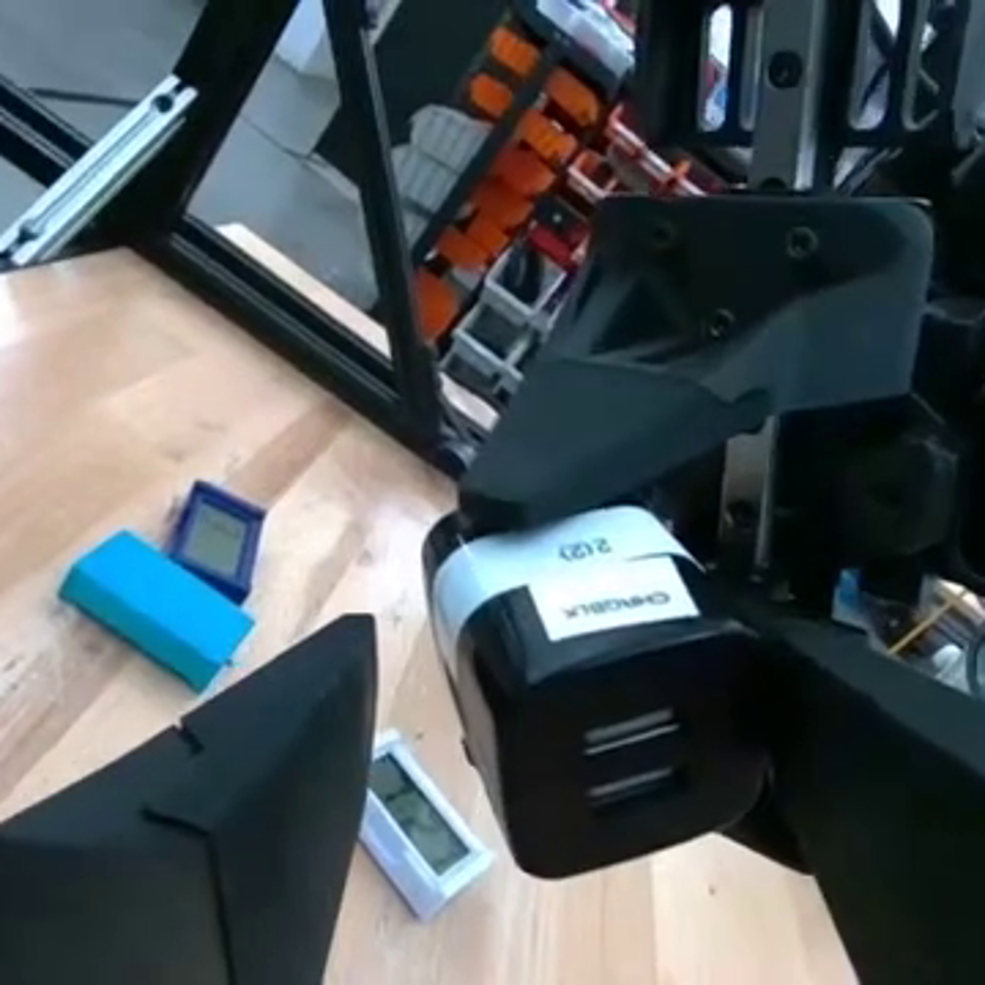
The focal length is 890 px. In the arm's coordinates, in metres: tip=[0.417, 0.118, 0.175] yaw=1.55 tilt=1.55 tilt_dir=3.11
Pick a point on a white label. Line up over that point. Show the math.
White label: pixel (589, 595)
Where the gripper would land: (563, 646)
Gap right in the picture ≈ -0.004 m
Gap up in the picture ≈ -0.007 m, ignoring height (the point only appears above the landing spot because of the viewpoint)
Picture right, in the arm's axes = (cos(yaw), sin(yaw)) = (cos(1.55), sin(1.55)) = (0.021, 1.000)
Picture up, in the arm's axes = (-sin(yaw), cos(yaw)) = (-1.000, 0.021)
Move = gap right × picture right + gap up × picture up = -0.004 × (0.021, 1.000) + (-0.007) × (-1.000, 0.021) = (0.007, -0.004) m
New position = tip + move = (0.417, 0.118) + (0.007, -0.004) = (0.424, 0.114) m
Distance to move = √(0.007² + (-0.004)²) = 0.008 m
Lined up already (within 0.02 m)? 0.008 < 0.02, so yes
